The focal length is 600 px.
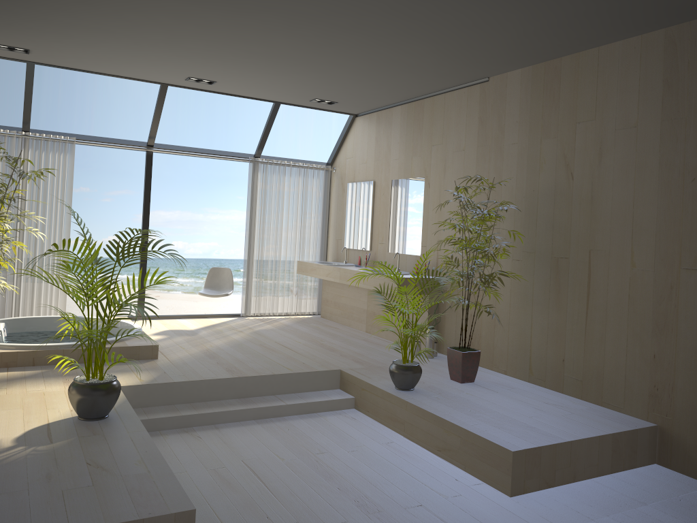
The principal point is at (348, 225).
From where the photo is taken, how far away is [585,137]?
4778 mm

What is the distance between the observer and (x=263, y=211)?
7.99 meters

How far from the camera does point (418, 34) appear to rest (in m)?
4.64

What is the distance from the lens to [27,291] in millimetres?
6616

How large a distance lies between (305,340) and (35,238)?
3.19m

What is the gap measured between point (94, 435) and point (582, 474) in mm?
2926

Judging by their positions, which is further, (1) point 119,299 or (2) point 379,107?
(2) point 379,107

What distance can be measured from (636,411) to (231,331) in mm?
4214

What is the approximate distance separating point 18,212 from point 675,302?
6348 millimetres

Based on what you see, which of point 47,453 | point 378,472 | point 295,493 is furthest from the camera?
point 378,472

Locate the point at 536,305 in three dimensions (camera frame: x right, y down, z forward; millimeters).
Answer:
(1601, 681, 5127)

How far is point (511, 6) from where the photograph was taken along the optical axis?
3.99m

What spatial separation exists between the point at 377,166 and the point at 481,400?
3.64m

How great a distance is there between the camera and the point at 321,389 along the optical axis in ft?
17.0

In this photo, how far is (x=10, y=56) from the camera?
596 cm

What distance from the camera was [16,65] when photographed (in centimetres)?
1545

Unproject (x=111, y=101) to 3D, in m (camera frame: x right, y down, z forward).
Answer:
(-6.59, -3.43, 16.74)

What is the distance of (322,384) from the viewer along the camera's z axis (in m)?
5.18

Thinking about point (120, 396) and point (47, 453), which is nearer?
point (47, 453)

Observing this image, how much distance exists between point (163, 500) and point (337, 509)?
99 centimetres

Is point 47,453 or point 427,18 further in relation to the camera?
point 427,18

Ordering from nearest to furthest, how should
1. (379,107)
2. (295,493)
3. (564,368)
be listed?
(295,493)
(564,368)
(379,107)

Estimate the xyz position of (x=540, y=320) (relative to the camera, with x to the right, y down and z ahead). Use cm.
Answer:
(162, 80, 508)
